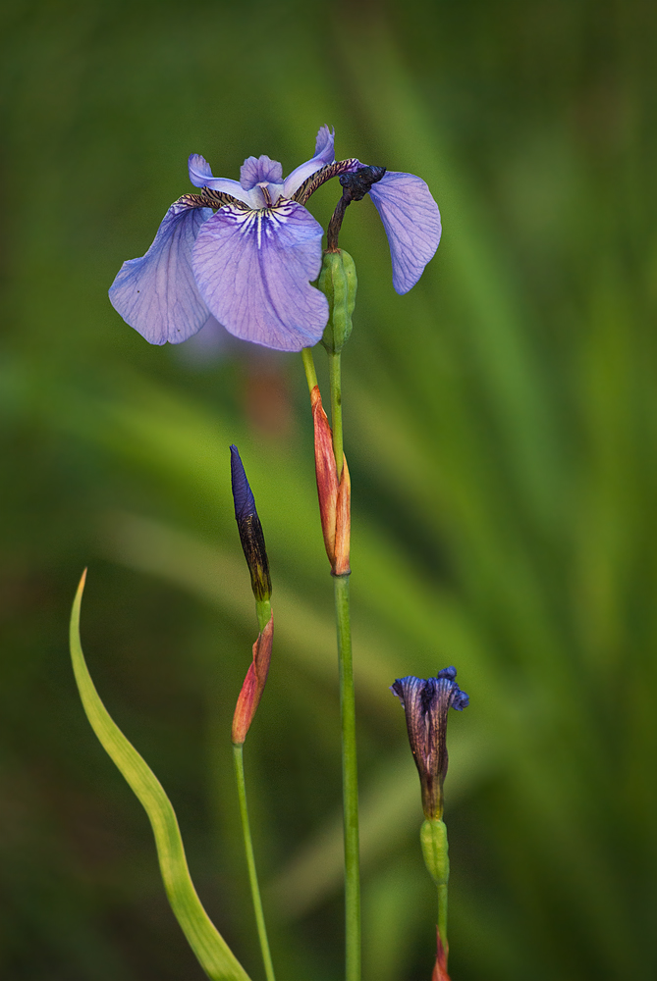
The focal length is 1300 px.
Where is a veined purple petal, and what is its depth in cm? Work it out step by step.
Location: (263, 275)
Edge pixels: (230, 206), (299, 349)
Size in pixels = √((299 - 230)² + (349 - 206)²) = 159 px
True size ≈ 3.6 cm
Depth = focal length × true size / size in pixels = 1300 × 3.6 / 159 = 29.4 cm
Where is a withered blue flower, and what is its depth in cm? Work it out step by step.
Location: (430, 730)
Edge pixels: (428, 679), (432, 818)
Size in pixels = √((432 - 428)² + (818 - 679)²) = 139 px
True size ≈ 3.5 cm
Depth = focal length × true size / size in pixels = 1300 × 3.5 / 139 = 32.7 cm
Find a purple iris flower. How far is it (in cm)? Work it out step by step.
Location: (262, 252)
Edge pixels: (112, 299), (430, 199)
Size in pixels = √((430 - 112)² + (299 - 199)²) = 333 px
True size ≈ 8.3 cm
Depth = focal length × true size / size in pixels = 1300 × 8.3 / 333 = 32.4 cm
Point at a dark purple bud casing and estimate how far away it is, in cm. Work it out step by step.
Location: (250, 529)
Edge pixels: (231, 446), (264, 597)
Size in pixels = √((264 - 231)² + (597 - 446)²) = 155 px
True size ≈ 3.8 cm
Depth = focal length × true size / size in pixels = 1300 × 3.8 / 155 = 31.9 cm
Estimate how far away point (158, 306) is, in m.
0.33
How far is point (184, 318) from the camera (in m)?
0.34
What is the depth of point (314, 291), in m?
0.29
